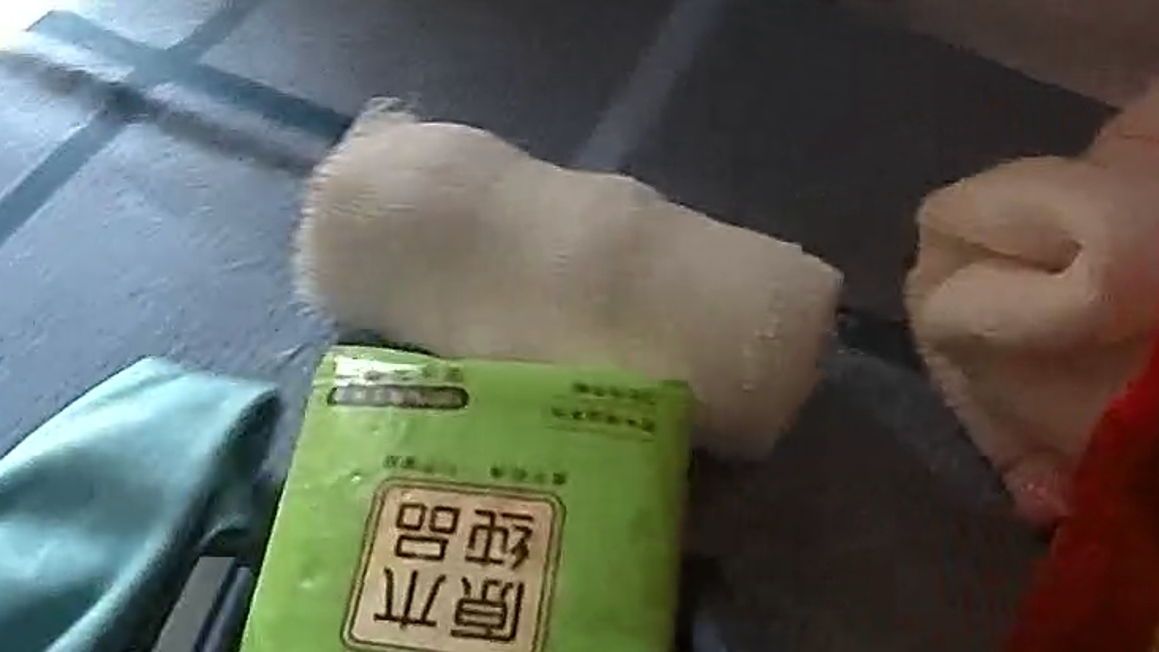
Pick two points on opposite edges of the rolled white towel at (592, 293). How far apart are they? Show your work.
Physical size ≈ 7.8 cm
Opposite edges: (304, 196), (823, 371)
Size in pixels = √((823 - 304)² + (371 - 196)²) = 548 px
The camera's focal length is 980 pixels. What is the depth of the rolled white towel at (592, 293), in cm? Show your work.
Distance = focal length · physical size / size in pixels = 980 · 7.8 / 548 = 13.9 cm
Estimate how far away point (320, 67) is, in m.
0.21
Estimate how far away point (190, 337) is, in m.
0.16
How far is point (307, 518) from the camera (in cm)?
10.9
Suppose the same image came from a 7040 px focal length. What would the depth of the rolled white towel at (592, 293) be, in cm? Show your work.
Distance = focal length · physical size / size in pixels = 7040 · 7.8 / 548 = 100.2 cm
